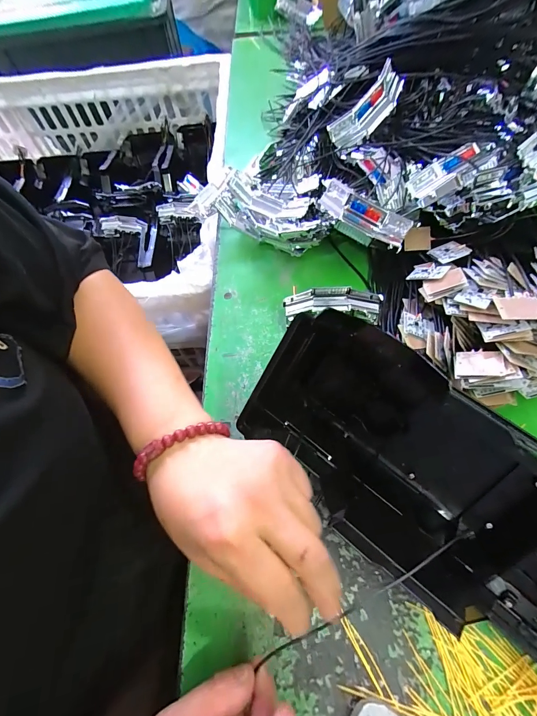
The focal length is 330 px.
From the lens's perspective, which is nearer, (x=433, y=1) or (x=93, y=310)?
(x=93, y=310)

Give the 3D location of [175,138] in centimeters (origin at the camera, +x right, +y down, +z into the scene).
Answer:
(-23.7, -56.1, 84.1)

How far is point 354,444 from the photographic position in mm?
289

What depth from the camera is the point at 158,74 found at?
0.741 metres

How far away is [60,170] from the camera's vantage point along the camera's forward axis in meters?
0.903

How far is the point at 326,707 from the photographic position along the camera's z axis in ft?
0.741

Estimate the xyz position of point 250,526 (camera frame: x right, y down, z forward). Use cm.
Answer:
(-0.9, 8.3, 16.1)

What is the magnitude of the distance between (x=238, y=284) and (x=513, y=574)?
35.5 centimetres

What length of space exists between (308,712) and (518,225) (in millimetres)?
455

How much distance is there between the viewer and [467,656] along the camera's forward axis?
0.758 ft

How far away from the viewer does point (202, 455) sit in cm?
20.4

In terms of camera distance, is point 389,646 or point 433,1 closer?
point 389,646

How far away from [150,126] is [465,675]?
108.2 centimetres

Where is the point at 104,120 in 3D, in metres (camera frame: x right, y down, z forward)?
(-0.410, -0.595, 0.821)

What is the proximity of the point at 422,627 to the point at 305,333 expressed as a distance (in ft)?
0.762

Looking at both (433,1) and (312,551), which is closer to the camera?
(312,551)

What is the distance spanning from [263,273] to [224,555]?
0.313 metres

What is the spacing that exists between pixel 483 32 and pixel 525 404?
367mm

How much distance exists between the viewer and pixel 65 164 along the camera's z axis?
2.903ft

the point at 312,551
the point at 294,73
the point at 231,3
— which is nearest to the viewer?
the point at 312,551

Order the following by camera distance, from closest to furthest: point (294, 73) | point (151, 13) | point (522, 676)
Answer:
point (522, 676)
point (294, 73)
point (151, 13)

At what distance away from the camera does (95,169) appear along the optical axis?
0.874 metres

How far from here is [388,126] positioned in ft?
1.206
